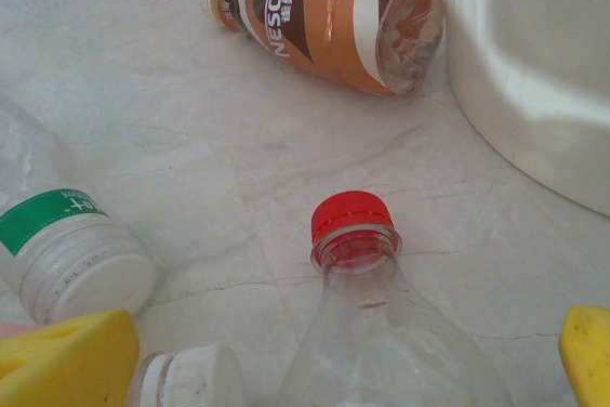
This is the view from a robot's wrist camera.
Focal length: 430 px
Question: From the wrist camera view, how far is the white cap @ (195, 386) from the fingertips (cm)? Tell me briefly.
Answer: My estimate: 4.4 centimetres.

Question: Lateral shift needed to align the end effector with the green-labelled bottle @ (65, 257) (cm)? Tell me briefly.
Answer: It's 9.6 centimetres left.

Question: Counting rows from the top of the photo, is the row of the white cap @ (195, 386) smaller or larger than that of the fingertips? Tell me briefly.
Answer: The row number is larger for the white cap @ (195, 386).

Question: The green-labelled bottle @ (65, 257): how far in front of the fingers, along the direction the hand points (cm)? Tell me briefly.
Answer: Approximately 4.8 centimetres.

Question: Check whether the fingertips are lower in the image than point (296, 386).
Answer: No.

